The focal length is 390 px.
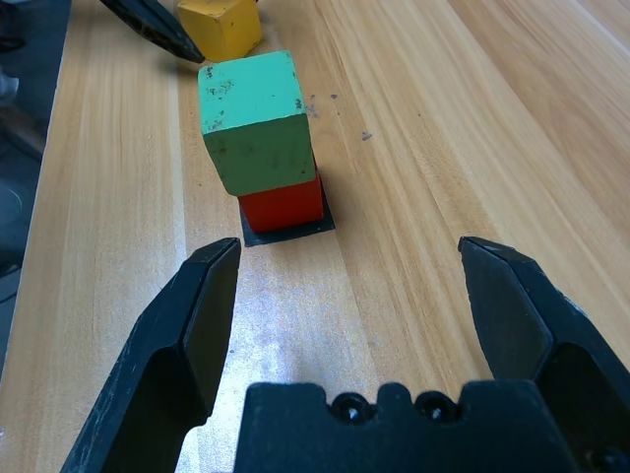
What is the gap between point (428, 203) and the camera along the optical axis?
20.4cm

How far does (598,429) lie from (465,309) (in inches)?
4.15

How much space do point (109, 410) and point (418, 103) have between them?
0.763 ft

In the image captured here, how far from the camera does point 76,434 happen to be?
0.533ft

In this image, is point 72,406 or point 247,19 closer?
point 72,406

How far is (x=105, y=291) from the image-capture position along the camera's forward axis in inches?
7.70

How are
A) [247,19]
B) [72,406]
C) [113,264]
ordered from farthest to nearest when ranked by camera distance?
[247,19]
[113,264]
[72,406]

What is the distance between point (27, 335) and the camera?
0.187m

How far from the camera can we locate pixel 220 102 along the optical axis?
0.471ft

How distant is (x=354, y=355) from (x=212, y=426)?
6.6 centimetres

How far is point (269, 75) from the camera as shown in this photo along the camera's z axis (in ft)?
0.489

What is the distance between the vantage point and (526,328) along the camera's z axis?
85 mm

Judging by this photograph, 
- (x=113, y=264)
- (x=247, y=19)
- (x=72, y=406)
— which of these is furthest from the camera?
(x=247, y=19)

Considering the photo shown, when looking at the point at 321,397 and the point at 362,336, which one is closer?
the point at 321,397

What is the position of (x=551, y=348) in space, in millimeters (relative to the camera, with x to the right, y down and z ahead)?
(48, 22, 77)

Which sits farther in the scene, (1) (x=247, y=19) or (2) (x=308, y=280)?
(1) (x=247, y=19)

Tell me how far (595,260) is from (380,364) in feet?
0.373

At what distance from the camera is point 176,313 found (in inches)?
3.37

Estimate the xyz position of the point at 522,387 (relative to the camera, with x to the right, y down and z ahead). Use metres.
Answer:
(0.034, 0.024, 0.061)

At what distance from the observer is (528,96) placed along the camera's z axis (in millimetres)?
238

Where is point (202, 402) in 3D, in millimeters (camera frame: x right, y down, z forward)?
(-25, 38, 88)

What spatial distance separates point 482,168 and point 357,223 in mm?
77

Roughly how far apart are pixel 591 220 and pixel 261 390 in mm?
199
